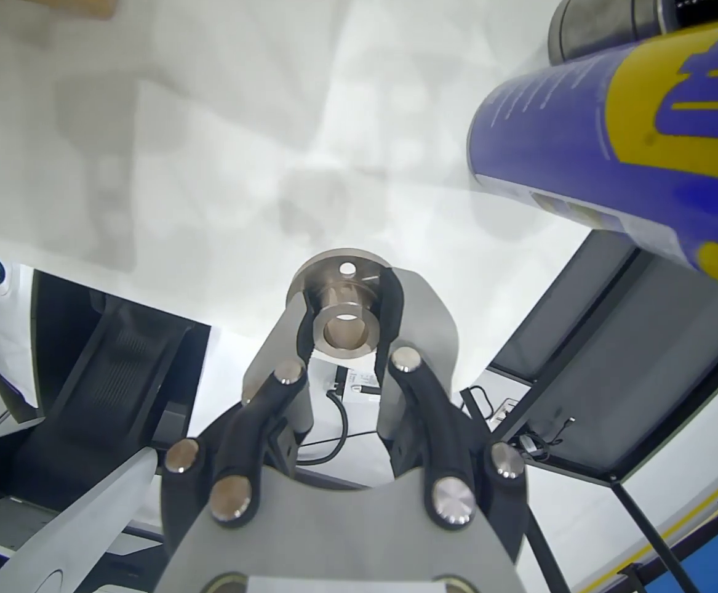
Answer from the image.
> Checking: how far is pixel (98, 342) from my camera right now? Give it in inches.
Roughly 21.4 inches.
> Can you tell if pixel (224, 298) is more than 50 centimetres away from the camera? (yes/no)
No.
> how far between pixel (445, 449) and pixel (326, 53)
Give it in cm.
Roughly 18.9 centimetres.
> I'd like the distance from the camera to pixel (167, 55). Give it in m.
Roughly 0.147 metres.
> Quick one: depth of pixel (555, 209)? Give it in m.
Roughly 0.117 metres.
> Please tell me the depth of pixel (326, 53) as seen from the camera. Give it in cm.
Roughly 15.1 centimetres.
